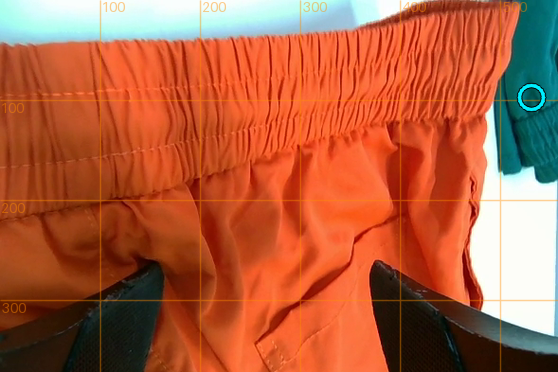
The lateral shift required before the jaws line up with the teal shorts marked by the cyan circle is 9.8 inches right.
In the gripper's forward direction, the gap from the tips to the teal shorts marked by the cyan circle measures 9.0 inches.
